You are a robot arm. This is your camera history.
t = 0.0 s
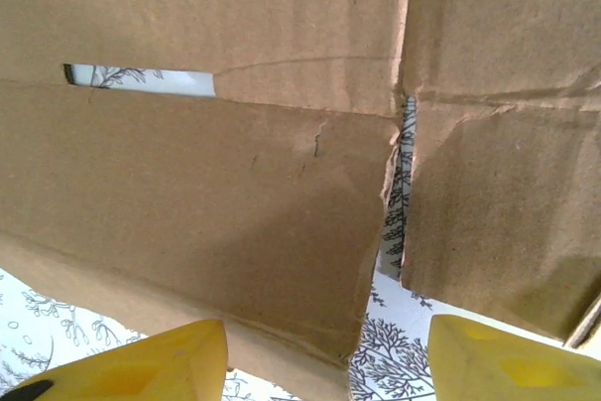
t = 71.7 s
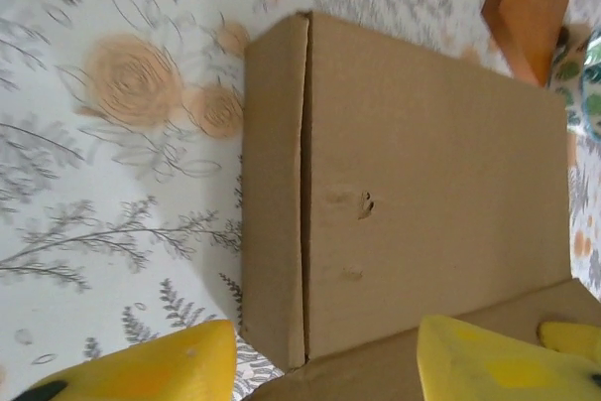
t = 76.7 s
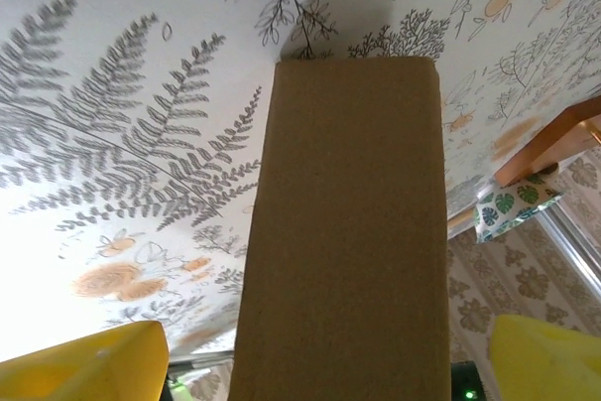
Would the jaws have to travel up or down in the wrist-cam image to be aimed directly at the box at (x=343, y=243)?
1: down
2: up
2: up
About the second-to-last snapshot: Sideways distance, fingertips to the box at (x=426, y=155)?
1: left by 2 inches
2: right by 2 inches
2: right by 2 inches
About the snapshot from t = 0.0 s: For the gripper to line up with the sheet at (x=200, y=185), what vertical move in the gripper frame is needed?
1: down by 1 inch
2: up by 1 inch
2: up by 1 inch
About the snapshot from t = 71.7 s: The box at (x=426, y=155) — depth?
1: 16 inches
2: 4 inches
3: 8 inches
3: 8 inches
